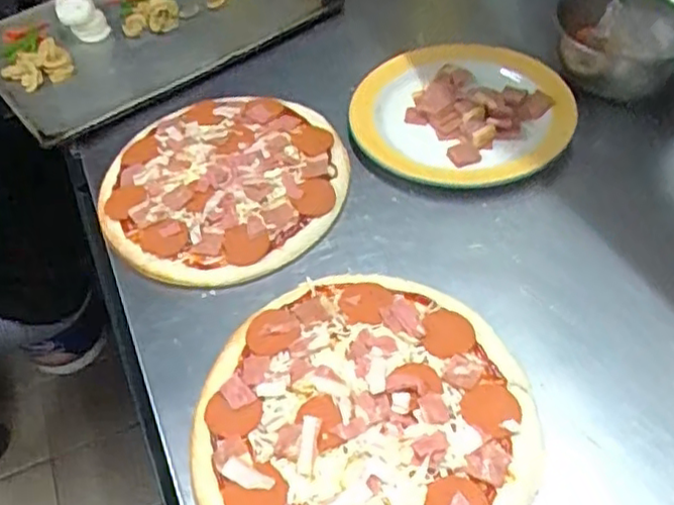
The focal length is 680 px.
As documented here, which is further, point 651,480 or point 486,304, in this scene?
point 486,304

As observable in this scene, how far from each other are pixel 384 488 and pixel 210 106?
546 millimetres

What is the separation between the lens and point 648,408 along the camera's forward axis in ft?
1.803

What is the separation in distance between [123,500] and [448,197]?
1.120m

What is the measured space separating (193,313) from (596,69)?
573mm

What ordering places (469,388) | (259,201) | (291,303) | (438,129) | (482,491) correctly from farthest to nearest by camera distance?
(438,129), (259,201), (291,303), (469,388), (482,491)

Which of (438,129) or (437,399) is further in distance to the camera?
(438,129)

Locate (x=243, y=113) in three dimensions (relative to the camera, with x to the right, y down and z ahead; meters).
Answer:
(-0.118, -0.175, 0.863)

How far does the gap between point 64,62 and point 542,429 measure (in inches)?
32.00

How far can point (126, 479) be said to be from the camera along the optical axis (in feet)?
4.988

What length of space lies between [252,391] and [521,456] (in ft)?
0.704

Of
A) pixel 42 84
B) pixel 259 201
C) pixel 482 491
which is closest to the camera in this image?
pixel 482 491

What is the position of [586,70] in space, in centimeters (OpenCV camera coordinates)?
(31.0, -22.6, 84.9)

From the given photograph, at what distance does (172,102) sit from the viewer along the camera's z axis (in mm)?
876

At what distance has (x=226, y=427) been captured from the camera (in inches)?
21.11

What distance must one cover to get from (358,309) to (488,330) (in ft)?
0.372

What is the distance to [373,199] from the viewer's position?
2.396 feet

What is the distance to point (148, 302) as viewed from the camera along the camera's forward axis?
0.649m

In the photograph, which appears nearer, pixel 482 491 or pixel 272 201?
pixel 482 491

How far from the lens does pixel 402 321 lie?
587 mm

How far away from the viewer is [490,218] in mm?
706

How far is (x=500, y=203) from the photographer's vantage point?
722 mm

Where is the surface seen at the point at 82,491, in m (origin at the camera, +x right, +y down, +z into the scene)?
(-0.575, 0.538, 1.541)
